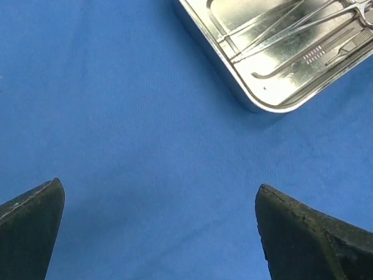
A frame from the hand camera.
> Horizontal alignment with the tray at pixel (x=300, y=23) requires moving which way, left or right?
Right.
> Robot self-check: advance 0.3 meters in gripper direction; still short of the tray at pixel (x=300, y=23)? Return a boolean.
False
